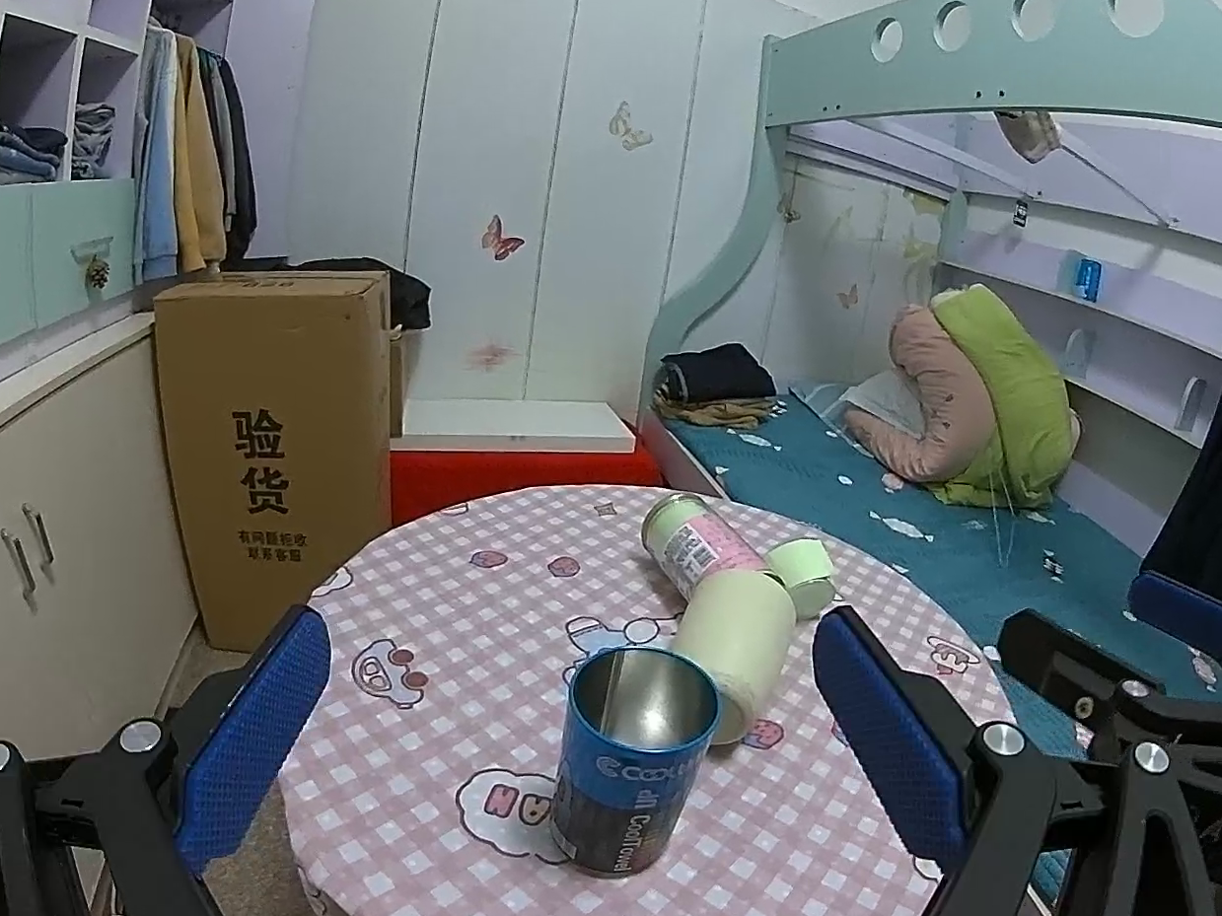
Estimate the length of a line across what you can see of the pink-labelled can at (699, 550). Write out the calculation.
True size: about 6.7 cm
Edges: (667, 577), (731, 525)
Size in pixels = sqrt((731 - 667)^2 + (577 - 525)^2) = 82 px
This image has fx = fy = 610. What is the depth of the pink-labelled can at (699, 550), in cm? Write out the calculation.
Depth = focal length * true size / size in pixels = 610 * 6.7 / 82 = 49.8 cm
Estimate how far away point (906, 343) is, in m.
1.644
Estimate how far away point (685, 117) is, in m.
1.694
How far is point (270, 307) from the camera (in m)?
0.994
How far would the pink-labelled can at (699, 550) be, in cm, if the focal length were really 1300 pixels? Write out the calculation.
Depth = focal length * true size / size in pixels = 1300 * 6.7 / 82 = 106.2 cm
